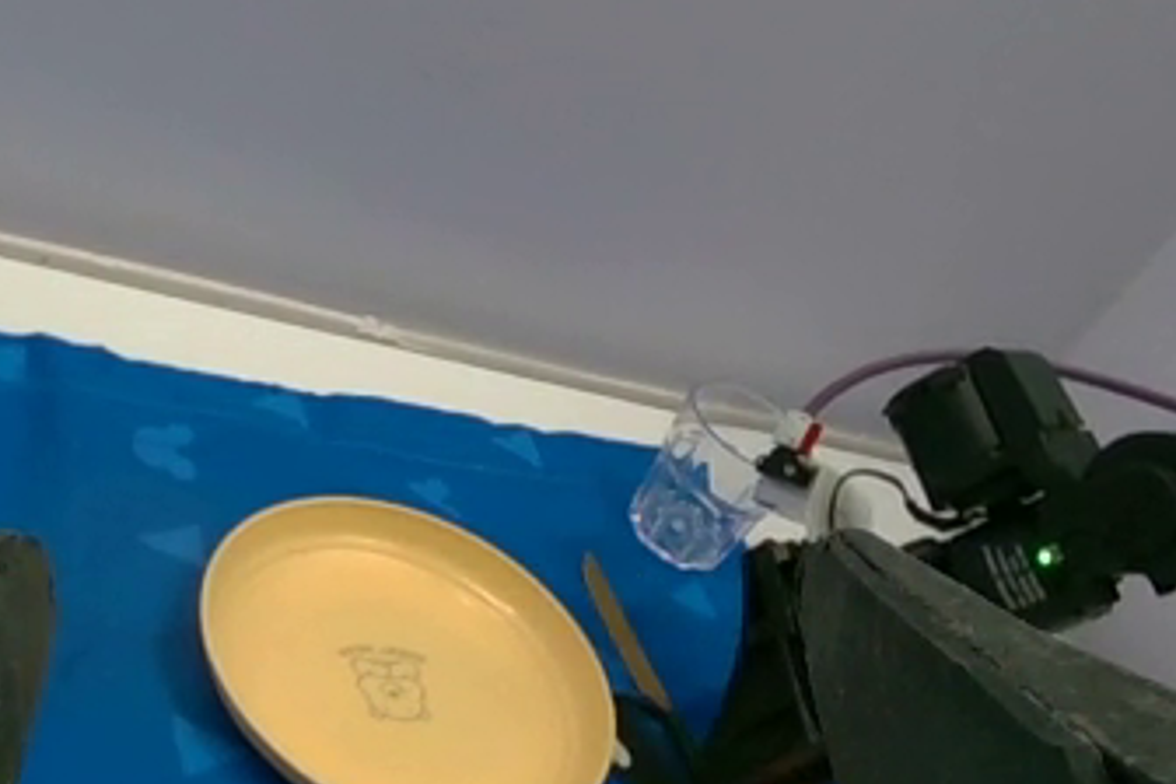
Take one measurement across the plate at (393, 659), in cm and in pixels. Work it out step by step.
Real size ≈ 19.6 cm
Edge pixels: (212, 566), (602, 779)
Size in the image = √((602 - 212)² + (779 - 566)²) = 444 px
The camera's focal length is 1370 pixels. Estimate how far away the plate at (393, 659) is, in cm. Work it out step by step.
Distance = focal length · real size / size in the image = 1370 · 19.6 / 444 = 60.5 cm
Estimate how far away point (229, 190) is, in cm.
79.9
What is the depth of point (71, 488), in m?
0.624
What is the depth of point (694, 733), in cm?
69.6
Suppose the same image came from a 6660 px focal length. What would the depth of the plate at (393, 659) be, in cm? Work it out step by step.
Distance = focal length · real size / size in the image = 6660 · 19.6 / 444 = 294.0 cm
